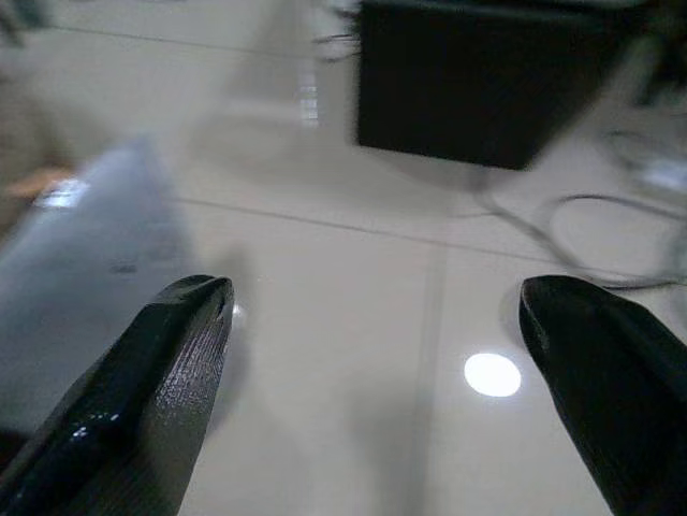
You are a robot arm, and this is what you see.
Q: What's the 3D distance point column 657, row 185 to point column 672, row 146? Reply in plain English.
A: 0.149 meters
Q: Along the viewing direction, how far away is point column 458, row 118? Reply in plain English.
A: Its depth is about 0.808 meters.
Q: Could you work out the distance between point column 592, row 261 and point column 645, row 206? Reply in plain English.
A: roughly 0.182 meters
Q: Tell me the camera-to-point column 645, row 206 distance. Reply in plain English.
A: The camera is 0.826 meters from point column 645, row 206.
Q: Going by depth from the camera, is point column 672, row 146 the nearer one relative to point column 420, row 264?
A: no
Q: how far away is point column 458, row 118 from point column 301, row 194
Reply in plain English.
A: The distance is about 0.330 meters.
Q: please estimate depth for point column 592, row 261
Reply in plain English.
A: Approximately 0.767 meters.
